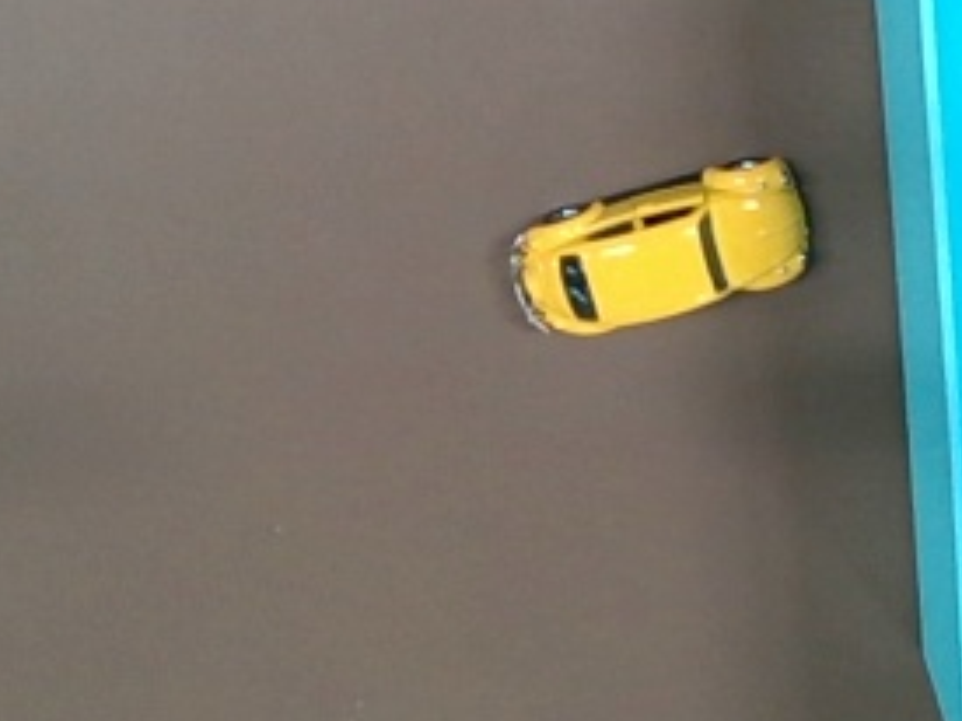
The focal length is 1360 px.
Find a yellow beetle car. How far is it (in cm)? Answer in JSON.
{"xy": [655, 250], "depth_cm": 48.4}
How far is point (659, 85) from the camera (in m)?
0.497
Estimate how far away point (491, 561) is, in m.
0.554
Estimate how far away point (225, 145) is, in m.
0.499
